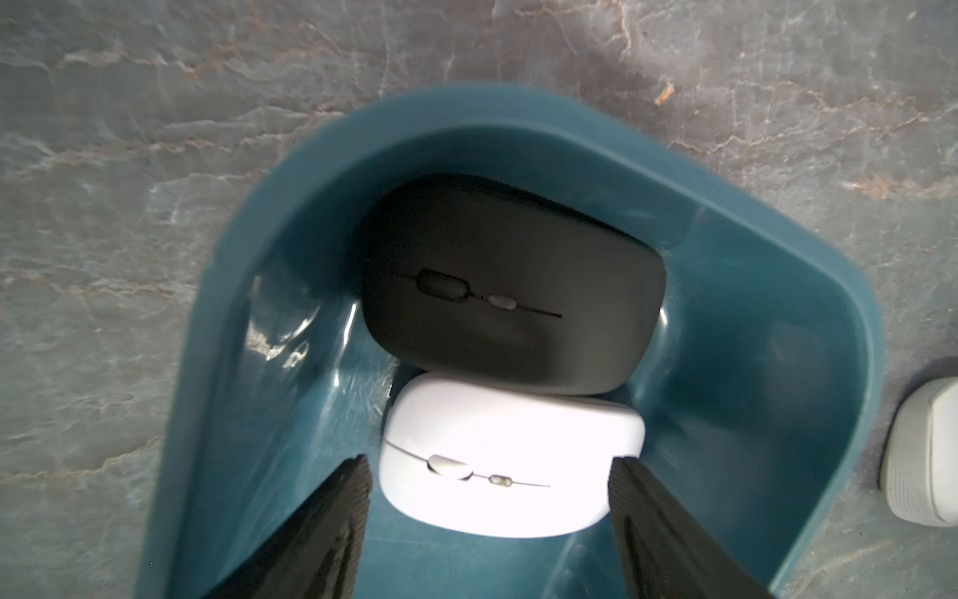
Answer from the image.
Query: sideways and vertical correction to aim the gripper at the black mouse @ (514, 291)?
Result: right 0.4 in, up 1.6 in
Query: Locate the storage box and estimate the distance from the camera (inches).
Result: (752, 291), 4.1 in
